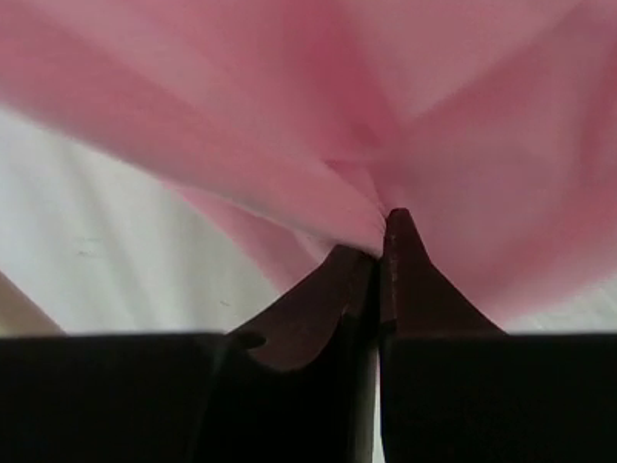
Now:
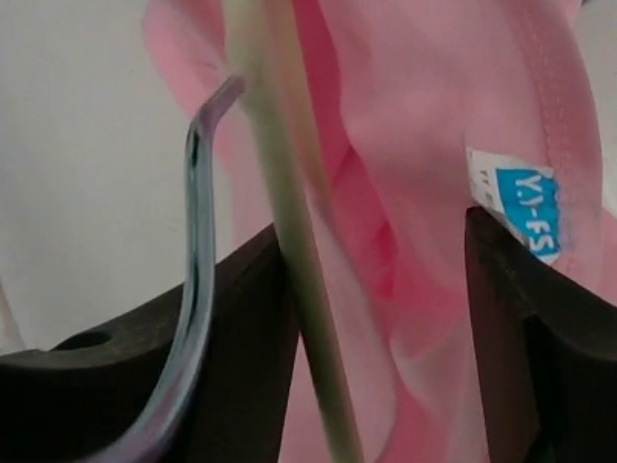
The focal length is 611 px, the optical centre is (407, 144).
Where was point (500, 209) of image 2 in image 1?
moved
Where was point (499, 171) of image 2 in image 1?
moved
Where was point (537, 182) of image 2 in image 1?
moved
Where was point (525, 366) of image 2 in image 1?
on the gripper
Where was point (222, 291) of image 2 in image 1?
on the gripper
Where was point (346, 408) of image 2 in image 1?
moved
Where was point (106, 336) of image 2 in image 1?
on the gripper
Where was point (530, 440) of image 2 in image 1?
on the gripper
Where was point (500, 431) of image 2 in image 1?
on the gripper
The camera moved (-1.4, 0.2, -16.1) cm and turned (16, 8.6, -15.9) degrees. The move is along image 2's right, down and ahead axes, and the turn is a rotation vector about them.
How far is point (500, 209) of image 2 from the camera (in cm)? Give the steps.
Same point in image 1: it moved, so can't triangulate
Depth by eye ≈ 13.5 cm
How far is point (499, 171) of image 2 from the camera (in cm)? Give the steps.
Same point in image 1: it moved, so can't triangulate
Depth by eye ≈ 13.6 cm
